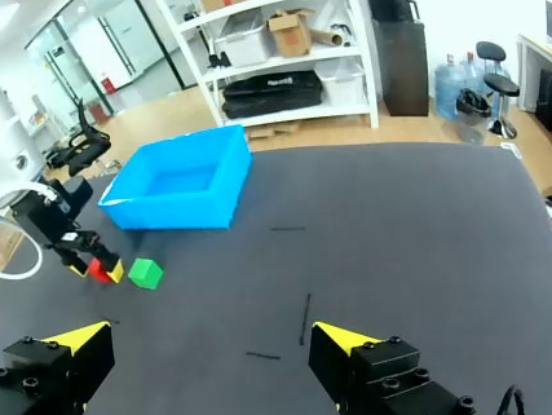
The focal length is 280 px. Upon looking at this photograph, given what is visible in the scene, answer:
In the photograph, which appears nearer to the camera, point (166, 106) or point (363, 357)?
point (363, 357)

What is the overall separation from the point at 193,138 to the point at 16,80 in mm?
4859

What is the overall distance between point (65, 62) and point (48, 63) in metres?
0.350

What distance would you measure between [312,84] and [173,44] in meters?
2.436

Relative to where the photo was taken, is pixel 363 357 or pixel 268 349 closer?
pixel 363 357

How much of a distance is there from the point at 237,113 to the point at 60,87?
3622mm

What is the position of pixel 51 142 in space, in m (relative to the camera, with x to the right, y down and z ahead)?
(-3.717, -1.238, 3.412)

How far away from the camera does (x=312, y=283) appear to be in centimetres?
29.1

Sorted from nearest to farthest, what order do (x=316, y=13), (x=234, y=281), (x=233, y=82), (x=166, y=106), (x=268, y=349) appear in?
1. (x=268, y=349)
2. (x=234, y=281)
3. (x=316, y=13)
4. (x=233, y=82)
5. (x=166, y=106)

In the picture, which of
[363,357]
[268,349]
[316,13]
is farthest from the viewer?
[316,13]

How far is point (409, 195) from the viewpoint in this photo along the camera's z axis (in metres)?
0.344

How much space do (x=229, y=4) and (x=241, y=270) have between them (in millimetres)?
1635

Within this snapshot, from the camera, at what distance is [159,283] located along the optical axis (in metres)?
0.335

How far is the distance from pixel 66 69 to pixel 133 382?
477.7cm

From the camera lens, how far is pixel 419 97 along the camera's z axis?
162.7cm

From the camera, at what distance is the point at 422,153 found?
1.300ft

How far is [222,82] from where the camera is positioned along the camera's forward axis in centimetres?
208.5

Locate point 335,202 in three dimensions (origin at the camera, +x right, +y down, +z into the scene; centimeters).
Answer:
(8.1, -0.8, 36.7)

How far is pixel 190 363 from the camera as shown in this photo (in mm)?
247

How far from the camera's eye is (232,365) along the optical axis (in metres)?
0.241

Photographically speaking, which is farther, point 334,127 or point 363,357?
point 334,127

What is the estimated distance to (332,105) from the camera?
1.744m

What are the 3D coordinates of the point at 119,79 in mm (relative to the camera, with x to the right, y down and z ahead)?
(-2216, -2011, 3306)
